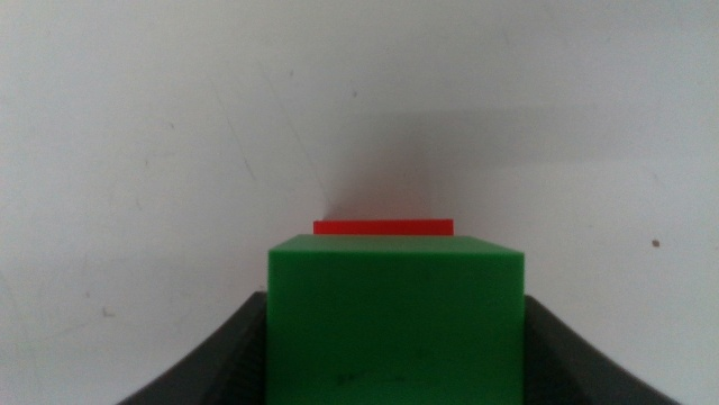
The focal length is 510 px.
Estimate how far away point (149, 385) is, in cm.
7.9
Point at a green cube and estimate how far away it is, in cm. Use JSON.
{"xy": [396, 308], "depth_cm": 9.9}
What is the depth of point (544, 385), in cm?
9.4
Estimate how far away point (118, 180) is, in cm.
21.4
